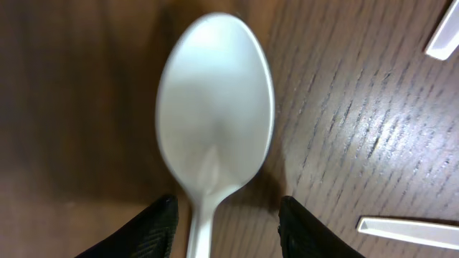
Where, left or right, would the white handle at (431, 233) be in a left-right mirrored copy of the picture?
Answer: left
To slip past the white handle without contact, should the gripper travel along the right or left part of the frame?
Answer: left
